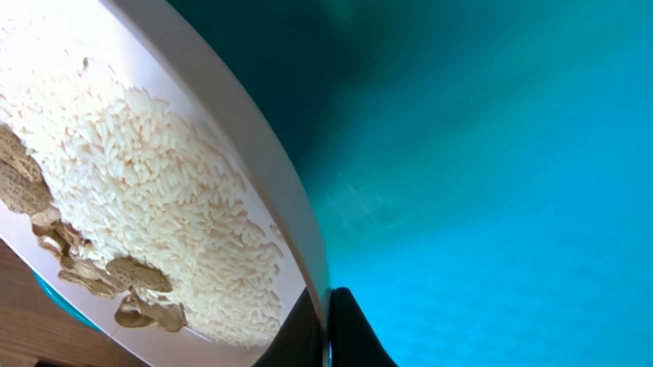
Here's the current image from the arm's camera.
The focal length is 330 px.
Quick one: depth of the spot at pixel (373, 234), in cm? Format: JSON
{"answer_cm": 17.0}

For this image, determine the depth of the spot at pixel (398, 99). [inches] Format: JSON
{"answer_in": 5.2}

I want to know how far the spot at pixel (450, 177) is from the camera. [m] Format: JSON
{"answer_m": 0.146}

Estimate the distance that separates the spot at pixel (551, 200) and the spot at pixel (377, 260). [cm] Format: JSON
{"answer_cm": 8.6}

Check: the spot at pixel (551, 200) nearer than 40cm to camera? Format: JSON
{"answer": true}

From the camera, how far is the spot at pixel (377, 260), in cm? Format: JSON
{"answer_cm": 17.8}

